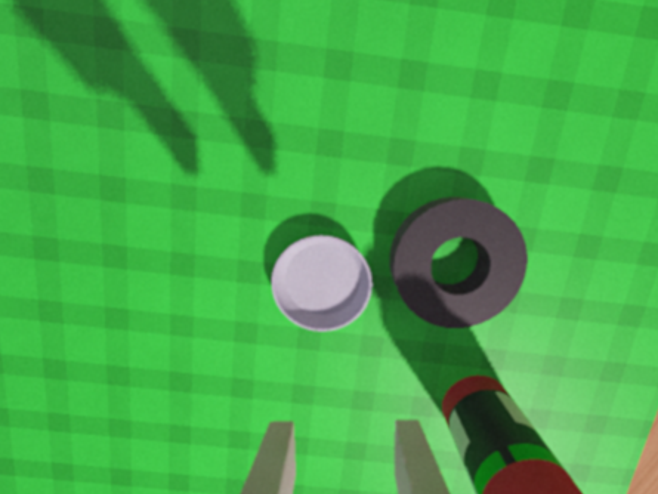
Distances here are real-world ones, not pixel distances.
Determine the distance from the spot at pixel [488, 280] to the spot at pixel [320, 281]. 9 cm.
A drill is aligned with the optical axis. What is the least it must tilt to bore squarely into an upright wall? 78°.
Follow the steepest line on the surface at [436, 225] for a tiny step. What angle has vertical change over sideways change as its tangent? 0°.
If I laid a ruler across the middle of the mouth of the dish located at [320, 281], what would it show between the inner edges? 5 cm.
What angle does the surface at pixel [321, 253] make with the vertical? 90°.
